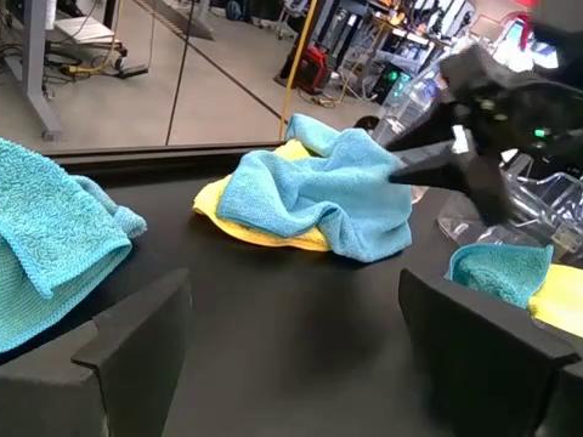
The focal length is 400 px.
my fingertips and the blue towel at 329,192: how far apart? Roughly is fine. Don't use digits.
twenty-nine centimetres
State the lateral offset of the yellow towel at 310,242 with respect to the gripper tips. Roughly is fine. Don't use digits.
right by four centimetres
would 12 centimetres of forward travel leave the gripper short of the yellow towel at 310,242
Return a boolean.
true
